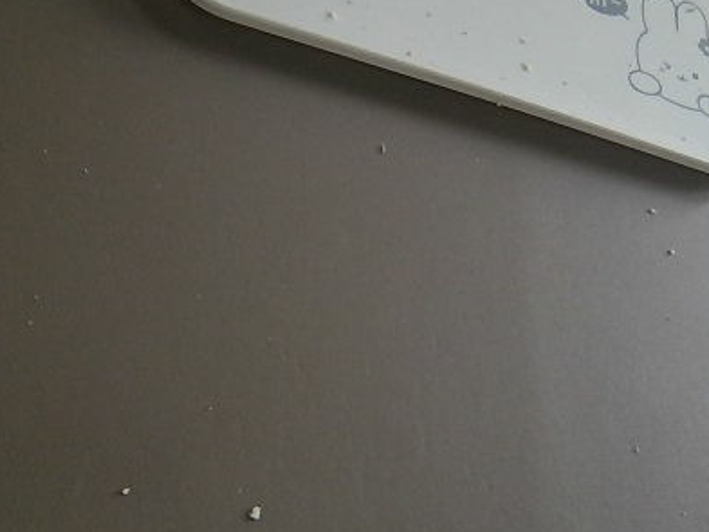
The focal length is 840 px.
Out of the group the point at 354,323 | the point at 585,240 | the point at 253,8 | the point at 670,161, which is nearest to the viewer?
the point at 354,323

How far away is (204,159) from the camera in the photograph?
0.987 ft

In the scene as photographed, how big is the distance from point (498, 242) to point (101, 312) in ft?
0.500

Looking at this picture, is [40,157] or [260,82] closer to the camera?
[40,157]

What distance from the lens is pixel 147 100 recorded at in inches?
11.81

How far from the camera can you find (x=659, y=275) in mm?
361

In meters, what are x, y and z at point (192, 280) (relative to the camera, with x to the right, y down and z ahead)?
(-0.054, 0.005, 0.286)

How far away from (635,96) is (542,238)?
9.5 centimetres

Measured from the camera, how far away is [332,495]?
0.921ft

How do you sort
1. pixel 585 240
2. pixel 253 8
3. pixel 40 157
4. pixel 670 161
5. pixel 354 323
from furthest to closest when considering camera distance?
1. pixel 670 161
2. pixel 585 240
3. pixel 253 8
4. pixel 354 323
5. pixel 40 157

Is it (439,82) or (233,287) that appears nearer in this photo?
(233,287)

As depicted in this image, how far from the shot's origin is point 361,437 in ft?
0.953

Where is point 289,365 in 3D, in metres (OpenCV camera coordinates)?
(-0.022, 0.034, 0.289)

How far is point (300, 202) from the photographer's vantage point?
1.014ft

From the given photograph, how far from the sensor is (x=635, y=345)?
0.345m

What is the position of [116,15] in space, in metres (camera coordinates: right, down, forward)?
(-0.082, -0.086, 0.305)

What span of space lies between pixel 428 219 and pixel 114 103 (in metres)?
0.119

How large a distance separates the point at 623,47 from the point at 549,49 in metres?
0.044

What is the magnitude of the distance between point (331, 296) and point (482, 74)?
123 millimetres

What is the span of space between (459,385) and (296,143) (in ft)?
0.354

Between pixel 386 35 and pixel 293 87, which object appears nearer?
pixel 293 87

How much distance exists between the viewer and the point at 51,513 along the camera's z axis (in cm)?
25.1

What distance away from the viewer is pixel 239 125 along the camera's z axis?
1.016 feet
